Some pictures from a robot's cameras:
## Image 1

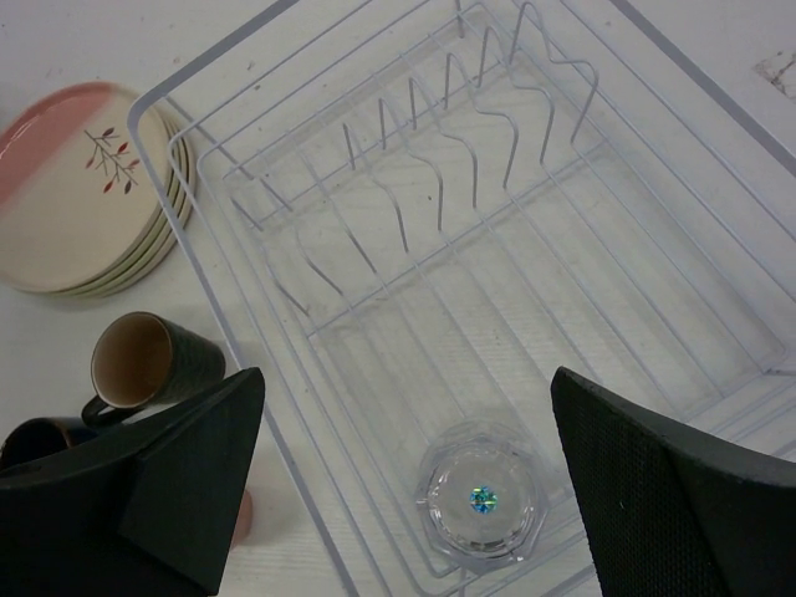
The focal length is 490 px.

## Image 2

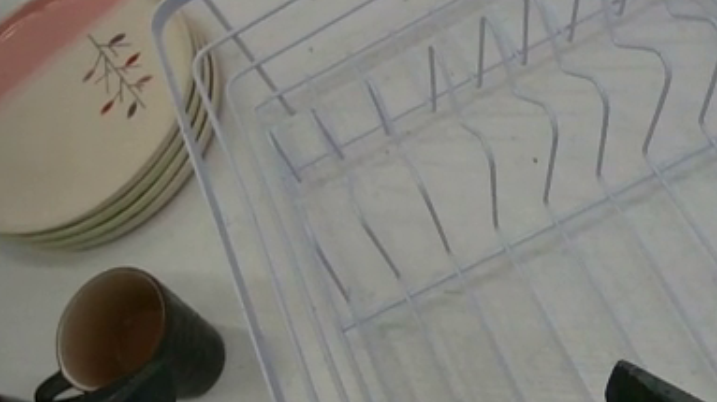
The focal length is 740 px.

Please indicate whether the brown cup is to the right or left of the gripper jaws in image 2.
left
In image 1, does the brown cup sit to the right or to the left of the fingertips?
left
